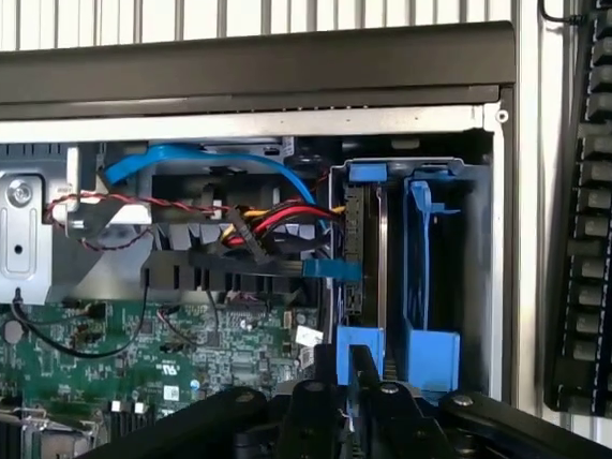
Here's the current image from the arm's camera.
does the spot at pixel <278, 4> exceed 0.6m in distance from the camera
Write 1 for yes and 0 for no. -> 0
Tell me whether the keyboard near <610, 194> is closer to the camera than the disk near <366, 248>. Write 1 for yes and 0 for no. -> 0
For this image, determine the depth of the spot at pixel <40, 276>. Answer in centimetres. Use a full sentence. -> The spot at pixel <40, 276> is at a depth of 27.7cm.
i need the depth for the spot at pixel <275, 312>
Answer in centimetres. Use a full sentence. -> Looking through the camera, the spot at pixel <275, 312> is about 33.6cm away.
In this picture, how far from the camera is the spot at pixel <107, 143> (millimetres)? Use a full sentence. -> Along the camera's viewing axis, the spot at pixel <107, 143> is 205mm out.
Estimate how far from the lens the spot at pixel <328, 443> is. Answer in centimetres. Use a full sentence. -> Seen from the camera, the spot at pixel <328, 443> lies at a depth of 7.6cm.
